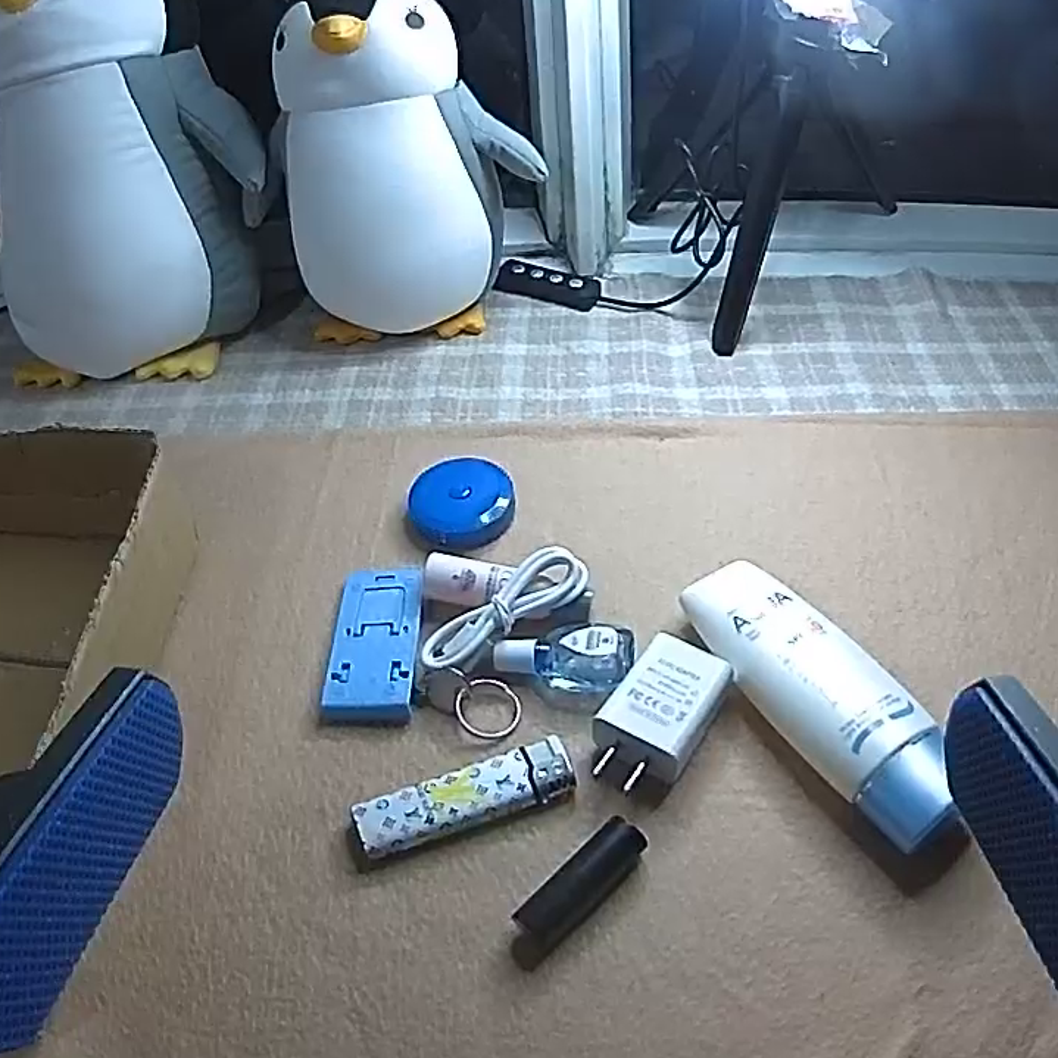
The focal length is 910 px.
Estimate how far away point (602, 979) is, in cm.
25.8
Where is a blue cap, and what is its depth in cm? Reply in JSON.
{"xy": [461, 506], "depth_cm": 41.4}
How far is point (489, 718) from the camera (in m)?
0.34
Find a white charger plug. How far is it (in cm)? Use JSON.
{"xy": [657, 718], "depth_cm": 31.1}
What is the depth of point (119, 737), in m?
0.09
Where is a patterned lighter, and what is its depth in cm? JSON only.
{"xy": [484, 792], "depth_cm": 30.5}
